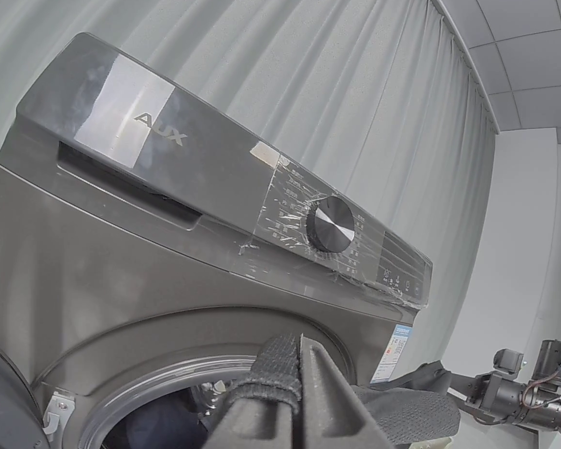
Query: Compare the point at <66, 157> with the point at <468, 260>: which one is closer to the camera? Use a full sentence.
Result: Between the point at <66, 157> and the point at <468, 260>, the one that comes first in depth is the point at <66, 157>.
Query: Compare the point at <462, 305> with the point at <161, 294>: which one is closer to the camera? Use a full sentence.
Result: Between the point at <462, 305> and the point at <161, 294>, the one that comes first in depth is the point at <161, 294>.
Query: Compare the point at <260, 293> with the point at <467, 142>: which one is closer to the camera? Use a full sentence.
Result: Between the point at <260, 293> and the point at <467, 142>, the one that comes first in depth is the point at <260, 293>.
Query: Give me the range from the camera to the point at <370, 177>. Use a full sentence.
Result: The point at <370, 177> has a depth from the camera of 107.3 centimetres.
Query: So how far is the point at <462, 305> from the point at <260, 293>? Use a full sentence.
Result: Measured point to point, the point at <462, 305> and the point at <260, 293> are 253.8 centimetres apart.
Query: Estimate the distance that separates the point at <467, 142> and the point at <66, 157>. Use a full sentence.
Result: The segment joining the point at <467, 142> and the point at <66, 157> has a length of 242.8 centimetres.
